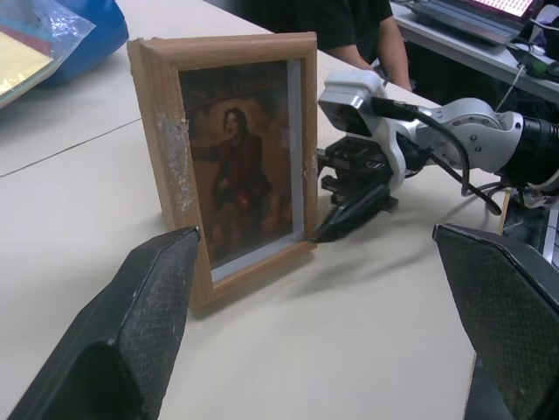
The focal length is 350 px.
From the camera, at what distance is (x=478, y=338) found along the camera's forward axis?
8.0 centimetres

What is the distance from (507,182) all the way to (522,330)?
324 mm

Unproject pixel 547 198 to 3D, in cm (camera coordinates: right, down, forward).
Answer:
(25.1, -1.3, 31.8)

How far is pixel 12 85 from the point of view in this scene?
0.996ft

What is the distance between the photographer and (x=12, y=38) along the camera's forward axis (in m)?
0.335

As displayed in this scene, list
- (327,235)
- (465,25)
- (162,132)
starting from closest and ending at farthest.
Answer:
(162,132), (327,235), (465,25)

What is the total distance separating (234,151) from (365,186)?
0.114m

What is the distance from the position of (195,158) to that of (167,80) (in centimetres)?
4.6

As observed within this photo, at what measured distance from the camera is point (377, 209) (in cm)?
27.3

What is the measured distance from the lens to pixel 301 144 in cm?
25.0

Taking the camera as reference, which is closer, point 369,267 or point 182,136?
point 182,136

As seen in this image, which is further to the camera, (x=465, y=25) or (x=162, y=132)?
(x=465, y=25)

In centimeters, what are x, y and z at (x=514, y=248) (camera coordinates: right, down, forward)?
(5.0, 0.8, 7.3)

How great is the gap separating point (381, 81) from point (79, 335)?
10.39 inches

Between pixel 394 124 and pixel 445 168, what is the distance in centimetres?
7.5

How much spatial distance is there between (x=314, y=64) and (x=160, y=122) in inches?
4.41

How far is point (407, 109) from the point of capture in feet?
0.842

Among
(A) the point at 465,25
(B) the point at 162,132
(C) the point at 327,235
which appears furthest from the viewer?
(A) the point at 465,25

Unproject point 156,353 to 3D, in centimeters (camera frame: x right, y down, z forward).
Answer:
(-2.4, 2.8, 6.7)

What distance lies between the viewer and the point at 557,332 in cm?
5.8

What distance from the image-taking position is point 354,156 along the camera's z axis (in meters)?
0.289

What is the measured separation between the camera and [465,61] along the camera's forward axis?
3.060ft
